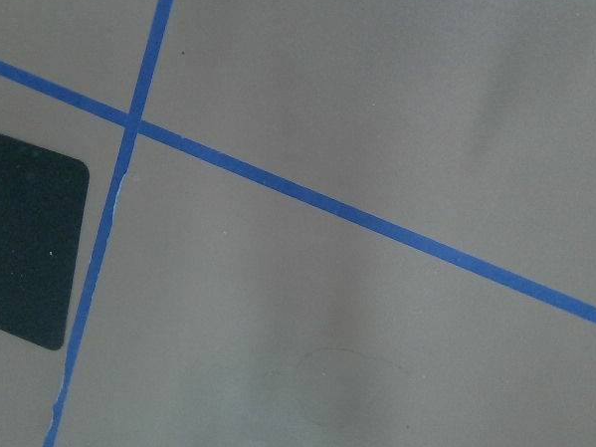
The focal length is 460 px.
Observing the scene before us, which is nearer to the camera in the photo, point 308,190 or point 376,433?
point 308,190

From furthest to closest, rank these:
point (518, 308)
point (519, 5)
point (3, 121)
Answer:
point (3, 121) → point (518, 308) → point (519, 5)

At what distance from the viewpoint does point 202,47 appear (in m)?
0.301

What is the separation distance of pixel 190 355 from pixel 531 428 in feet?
0.837

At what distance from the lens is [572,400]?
0.312 m

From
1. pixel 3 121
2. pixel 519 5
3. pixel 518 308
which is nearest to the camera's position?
pixel 519 5

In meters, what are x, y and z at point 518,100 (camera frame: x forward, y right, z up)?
(0.274, 0.132, 0.074)

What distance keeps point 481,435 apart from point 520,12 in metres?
0.283

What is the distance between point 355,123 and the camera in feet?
0.968

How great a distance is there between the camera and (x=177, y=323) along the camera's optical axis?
1.165 ft

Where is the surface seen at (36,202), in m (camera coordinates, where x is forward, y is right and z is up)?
(0.352, -0.201, 0.016)

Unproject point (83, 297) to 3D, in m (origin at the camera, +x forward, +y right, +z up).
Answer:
(0.365, -0.171, -0.059)

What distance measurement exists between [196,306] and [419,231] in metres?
0.173

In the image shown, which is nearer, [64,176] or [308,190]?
[308,190]

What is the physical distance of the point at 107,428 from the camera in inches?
15.48

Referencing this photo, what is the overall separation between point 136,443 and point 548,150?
38.8 centimetres

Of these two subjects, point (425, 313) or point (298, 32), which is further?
point (425, 313)

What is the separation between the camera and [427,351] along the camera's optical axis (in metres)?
0.323

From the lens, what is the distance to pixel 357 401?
1.124 ft

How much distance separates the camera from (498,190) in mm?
289

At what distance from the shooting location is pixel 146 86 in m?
0.314

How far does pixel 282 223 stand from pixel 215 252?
5.5cm

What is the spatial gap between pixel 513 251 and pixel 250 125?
19.1 centimetres
